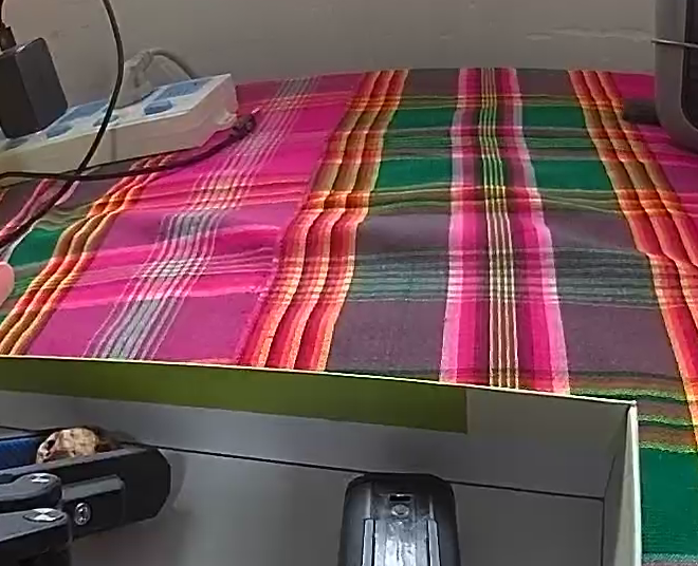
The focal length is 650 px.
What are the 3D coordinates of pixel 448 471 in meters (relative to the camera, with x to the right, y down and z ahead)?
(0.025, 0.047, 0.157)

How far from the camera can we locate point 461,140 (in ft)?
1.127

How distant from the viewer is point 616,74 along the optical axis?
427 mm

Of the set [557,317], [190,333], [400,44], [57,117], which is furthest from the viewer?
[400,44]

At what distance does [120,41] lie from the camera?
1.687ft

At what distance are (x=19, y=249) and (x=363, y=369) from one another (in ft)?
0.752

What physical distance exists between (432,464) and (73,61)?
574 millimetres

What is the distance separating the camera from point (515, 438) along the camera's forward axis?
0.474 feet

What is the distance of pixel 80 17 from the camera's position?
21.70 inches

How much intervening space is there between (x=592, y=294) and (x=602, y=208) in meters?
0.067

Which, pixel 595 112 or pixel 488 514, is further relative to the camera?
pixel 595 112

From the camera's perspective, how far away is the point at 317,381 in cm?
15.3

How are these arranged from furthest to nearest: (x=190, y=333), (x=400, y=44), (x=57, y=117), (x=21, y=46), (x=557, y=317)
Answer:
(x=400, y=44) > (x=57, y=117) > (x=21, y=46) > (x=190, y=333) > (x=557, y=317)

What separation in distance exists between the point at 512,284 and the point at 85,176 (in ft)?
0.870

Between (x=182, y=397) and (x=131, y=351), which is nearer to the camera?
(x=182, y=397)

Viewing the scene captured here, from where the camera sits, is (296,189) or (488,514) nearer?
(488,514)

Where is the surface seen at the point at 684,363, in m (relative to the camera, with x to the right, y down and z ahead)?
(0.107, 0.021, 0.187)

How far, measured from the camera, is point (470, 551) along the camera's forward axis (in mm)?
142

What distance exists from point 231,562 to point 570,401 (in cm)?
9.1

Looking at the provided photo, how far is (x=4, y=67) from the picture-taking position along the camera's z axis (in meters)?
0.405

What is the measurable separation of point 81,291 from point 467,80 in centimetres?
28.9

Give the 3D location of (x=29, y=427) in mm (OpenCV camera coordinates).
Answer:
(-111, 44, 201)

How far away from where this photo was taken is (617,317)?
0.685ft
